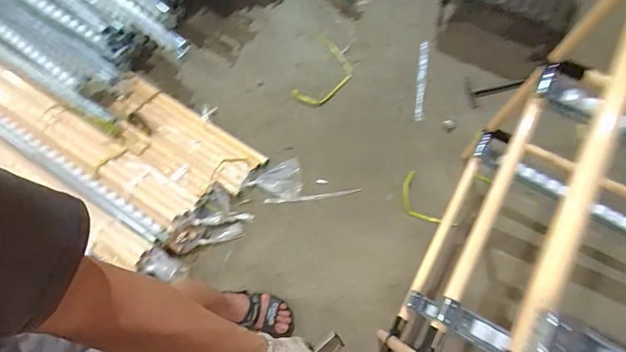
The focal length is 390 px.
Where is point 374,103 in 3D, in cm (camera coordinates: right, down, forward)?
(22.9, -26.9, 144.0)

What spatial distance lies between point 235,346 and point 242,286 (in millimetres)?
789

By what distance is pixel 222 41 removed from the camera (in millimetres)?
1558

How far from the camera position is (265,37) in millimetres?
1550

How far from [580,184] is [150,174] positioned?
1.195 meters

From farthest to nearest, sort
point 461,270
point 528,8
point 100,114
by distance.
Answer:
point 100,114, point 528,8, point 461,270

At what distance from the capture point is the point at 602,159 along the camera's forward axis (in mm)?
393

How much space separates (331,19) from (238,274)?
1.022 meters

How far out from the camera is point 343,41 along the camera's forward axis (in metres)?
1.499

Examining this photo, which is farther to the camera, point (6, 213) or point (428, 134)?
point (428, 134)

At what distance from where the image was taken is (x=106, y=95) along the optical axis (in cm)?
140.4

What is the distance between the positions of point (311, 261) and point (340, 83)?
655 mm

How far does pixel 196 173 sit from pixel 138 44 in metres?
0.574

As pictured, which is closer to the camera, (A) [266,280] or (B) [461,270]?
(B) [461,270]

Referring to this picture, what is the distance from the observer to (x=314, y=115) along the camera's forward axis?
1432 millimetres

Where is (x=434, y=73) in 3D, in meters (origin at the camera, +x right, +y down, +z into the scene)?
(0.466, -0.395, 1.481)

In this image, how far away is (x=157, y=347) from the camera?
0.418 meters

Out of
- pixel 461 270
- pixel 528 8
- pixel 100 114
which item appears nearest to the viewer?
pixel 461 270

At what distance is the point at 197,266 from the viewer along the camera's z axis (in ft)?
4.115

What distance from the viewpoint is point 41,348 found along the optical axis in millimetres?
478

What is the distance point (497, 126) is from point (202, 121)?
3.210 feet

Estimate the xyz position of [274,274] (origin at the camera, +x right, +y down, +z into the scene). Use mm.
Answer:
(-123, 317, 1257)

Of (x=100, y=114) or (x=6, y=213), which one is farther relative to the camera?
(x=100, y=114)
